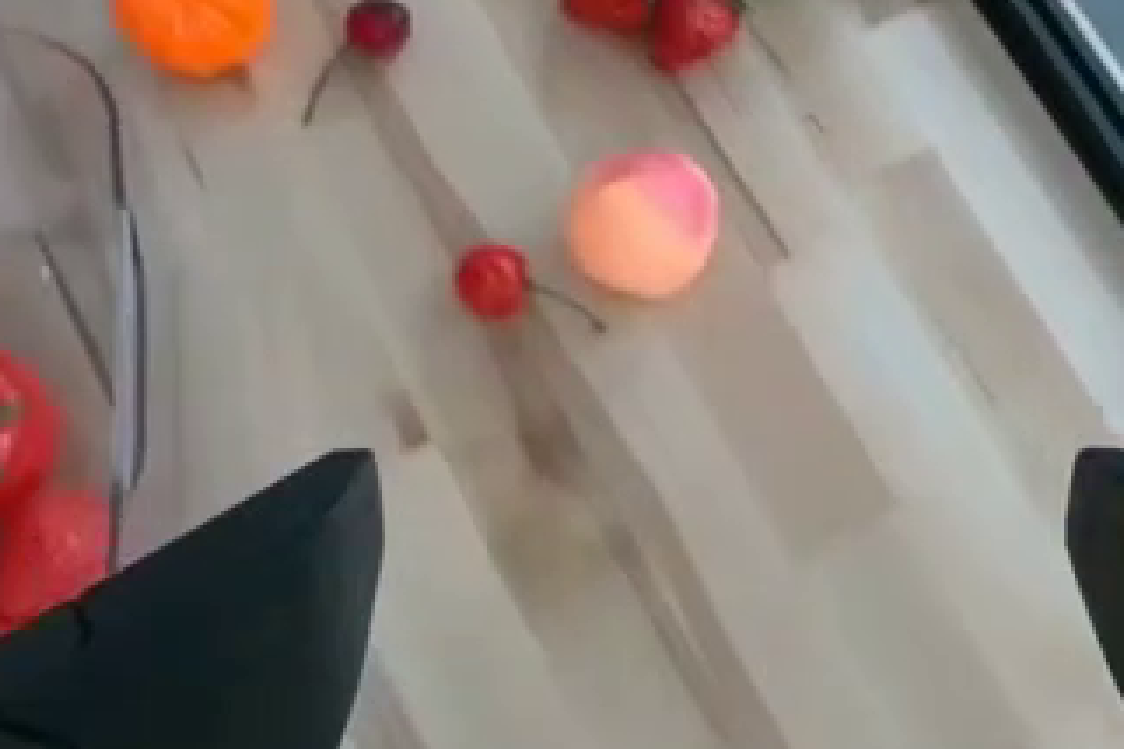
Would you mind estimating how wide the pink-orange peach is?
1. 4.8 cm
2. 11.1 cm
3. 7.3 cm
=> 1.
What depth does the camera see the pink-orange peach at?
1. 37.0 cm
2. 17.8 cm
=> 1.
